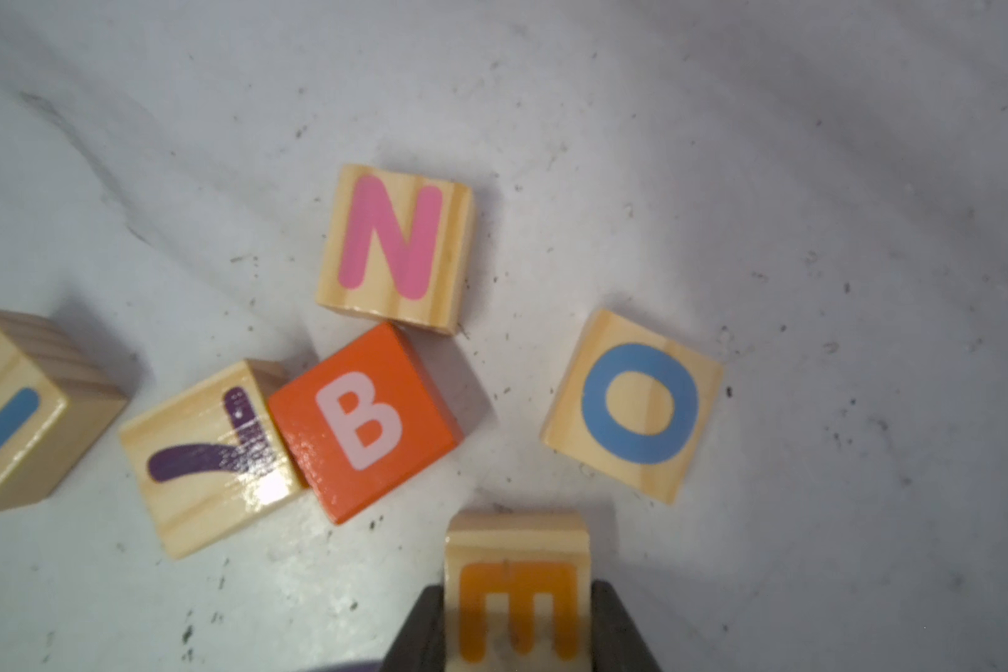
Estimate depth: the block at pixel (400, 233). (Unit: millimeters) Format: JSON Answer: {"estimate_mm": 90}
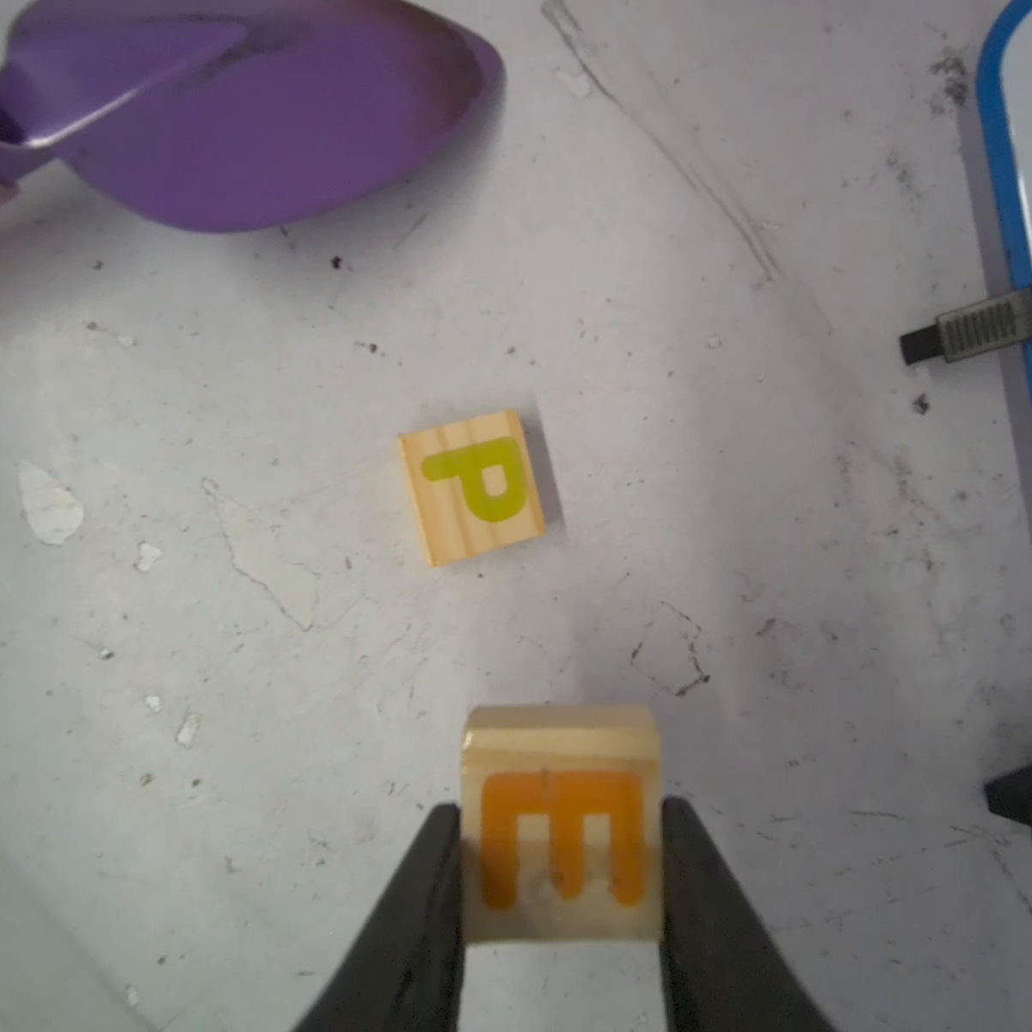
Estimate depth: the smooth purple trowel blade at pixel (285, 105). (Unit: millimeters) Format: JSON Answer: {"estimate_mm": 115}
